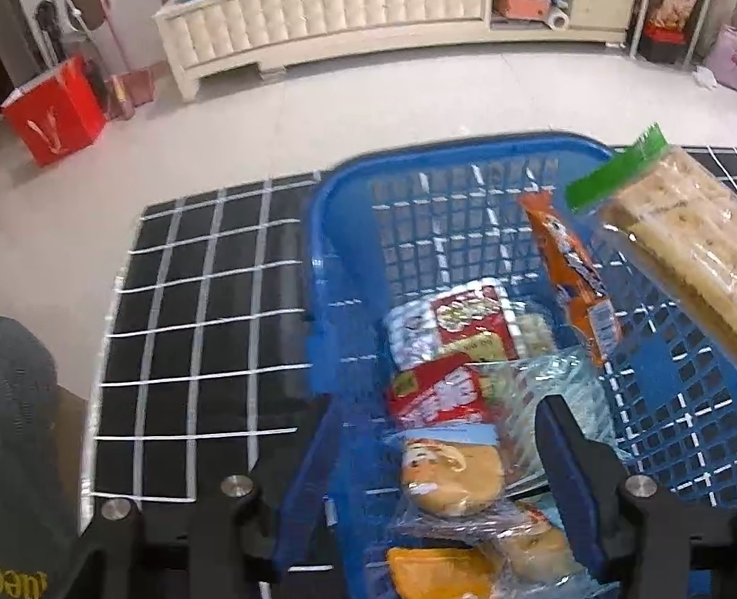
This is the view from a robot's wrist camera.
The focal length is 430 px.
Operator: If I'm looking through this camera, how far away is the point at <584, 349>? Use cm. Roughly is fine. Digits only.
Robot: 22
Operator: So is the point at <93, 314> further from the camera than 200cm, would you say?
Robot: no
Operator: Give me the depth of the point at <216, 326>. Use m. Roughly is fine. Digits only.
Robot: 0.33
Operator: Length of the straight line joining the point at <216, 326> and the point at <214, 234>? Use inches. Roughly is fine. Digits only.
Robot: 4
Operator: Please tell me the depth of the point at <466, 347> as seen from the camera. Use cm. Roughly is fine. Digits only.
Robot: 26
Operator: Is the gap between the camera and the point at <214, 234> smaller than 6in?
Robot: no
